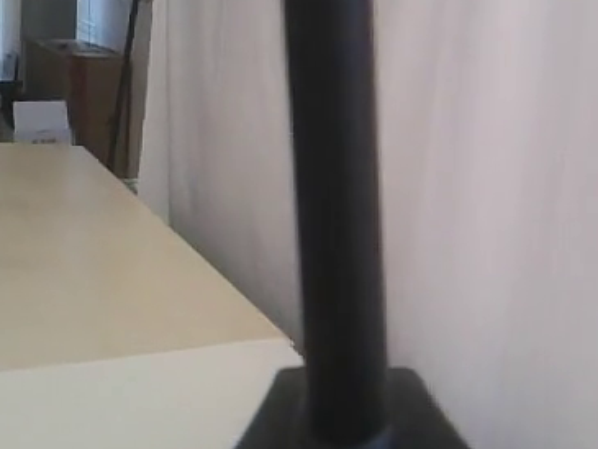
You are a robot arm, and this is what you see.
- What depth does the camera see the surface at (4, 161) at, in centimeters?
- About 223.5 centimeters.
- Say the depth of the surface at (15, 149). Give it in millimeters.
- About 2380 millimeters.
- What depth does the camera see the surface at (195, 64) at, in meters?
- About 1.874 meters.
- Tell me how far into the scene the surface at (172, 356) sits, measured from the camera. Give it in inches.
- About 46.2 inches.
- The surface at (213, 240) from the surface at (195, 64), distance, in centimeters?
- About 41.3 centimeters.
